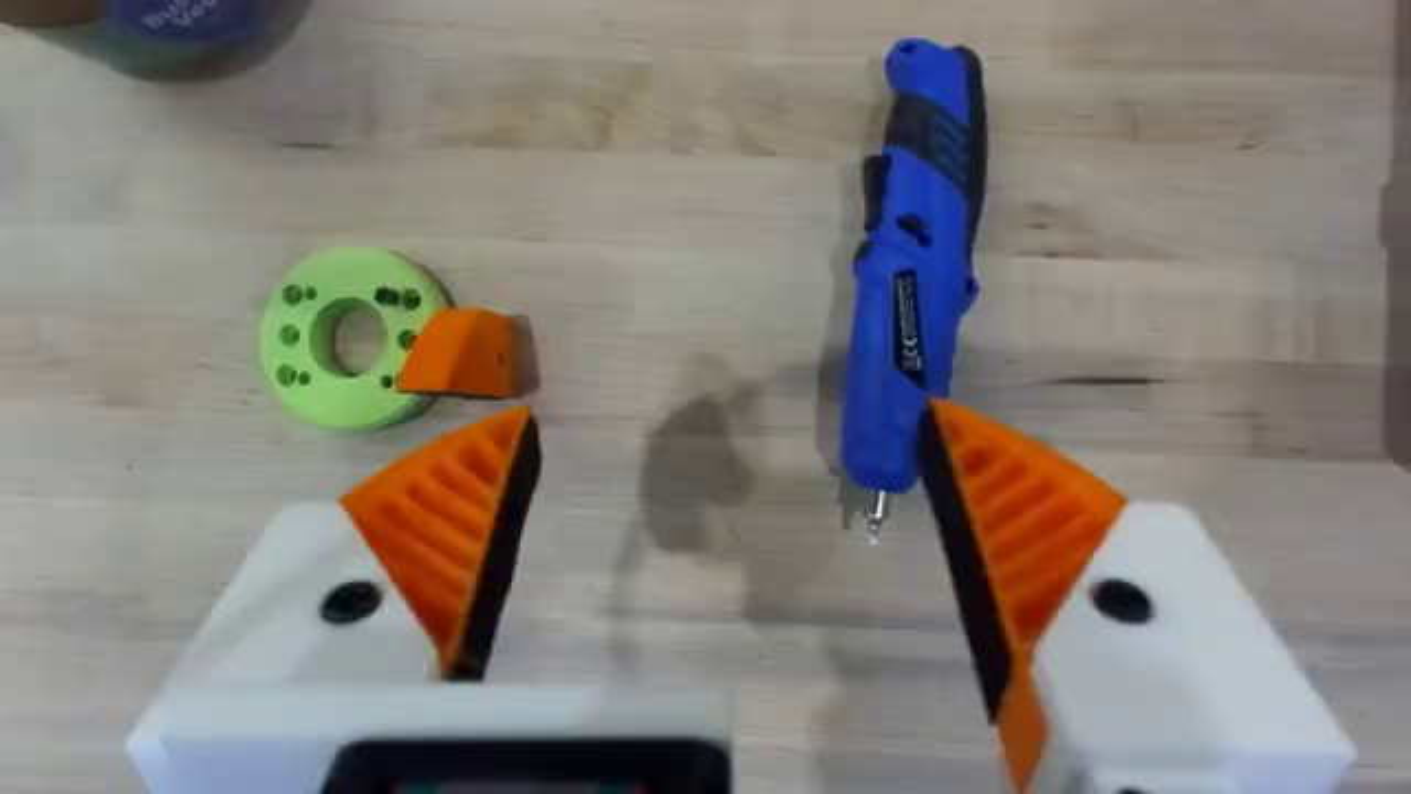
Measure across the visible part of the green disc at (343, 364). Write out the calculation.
Actual size: about 8.6 cm
Endpoints: (331, 428), (367, 249)
Size in the image = sqrt((367 - 331)^2 + (428 - 249)^2) = 183 px
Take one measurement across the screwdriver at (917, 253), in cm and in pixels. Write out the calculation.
Actual size: about 20.0 cm
Endpoints: (899, 492), (934, 41)
Size in the image = sqrt((934 - 899)^2 + (492 - 41)^2) = 452 px
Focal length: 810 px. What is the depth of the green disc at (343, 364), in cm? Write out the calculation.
Distance = focal length * actual size / size in the image = 810 * 8.6 / 183 = 38.1 cm
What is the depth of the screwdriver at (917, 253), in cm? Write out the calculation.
Distance = focal length * actual size / size in the image = 810 * 20.0 / 452 = 35.8 cm
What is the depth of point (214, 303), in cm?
40.4
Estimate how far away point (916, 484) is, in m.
0.38
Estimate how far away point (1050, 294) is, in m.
0.38
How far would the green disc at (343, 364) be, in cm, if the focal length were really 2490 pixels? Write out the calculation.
Distance = focal length * actual size / size in the image = 2490 * 8.6 / 183 = 117.0 cm
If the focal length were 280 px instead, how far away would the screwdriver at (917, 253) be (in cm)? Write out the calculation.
Distance = focal length * actual size / size in the image = 280 * 20.0 / 452 = 12.4 cm
